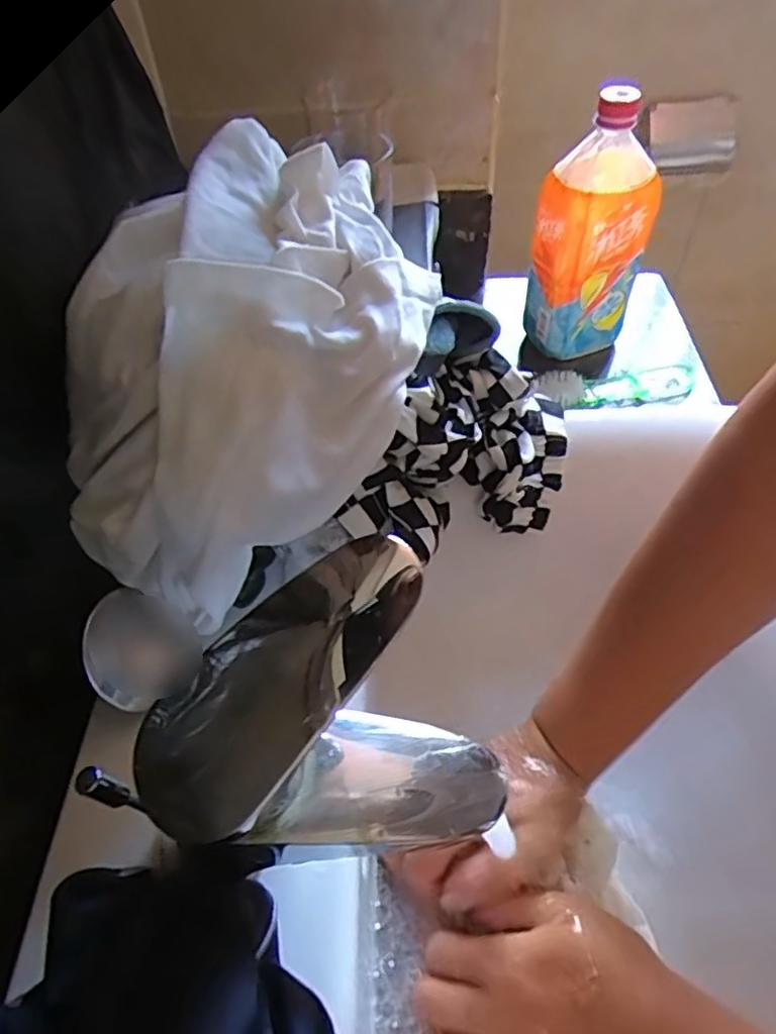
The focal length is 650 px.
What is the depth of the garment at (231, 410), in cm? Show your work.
Opposite edges: (379, 217), (71, 528)
True span ≈ 21.9 cm
Span in pixels = √((379 − 71)² + (528 − 217)²) = 438 px
Distance from the camera = focal length × true span ÷ span in pixels = 650 × 21.9 ÷ 438 = 32.5 cm
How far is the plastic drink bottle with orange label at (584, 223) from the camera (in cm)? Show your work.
Opposite edges: (633, 82), (545, 360)
True span ≈ 25.7 cm
Span in pixels = √((633 − 545)² + (360 − 82)²) = 292 px
Distance from the camera = focal length × true span ÷ span in pixels = 650 × 25.7 ÷ 292 = 57.2 cm
